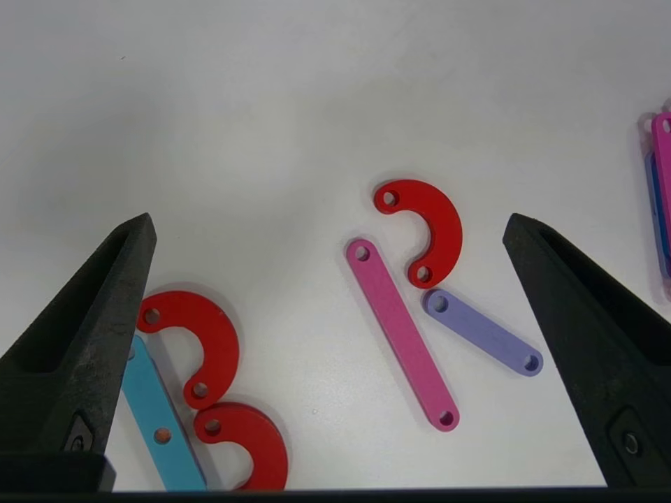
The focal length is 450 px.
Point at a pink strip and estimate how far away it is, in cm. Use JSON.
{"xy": [402, 334], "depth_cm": 27.4}
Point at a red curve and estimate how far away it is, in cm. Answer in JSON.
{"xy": [432, 227], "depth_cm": 27.8}
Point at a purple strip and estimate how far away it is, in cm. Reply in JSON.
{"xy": [481, 331], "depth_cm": 28.0}
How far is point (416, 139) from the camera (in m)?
0.283
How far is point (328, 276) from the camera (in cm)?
27.4
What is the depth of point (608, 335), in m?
0.083
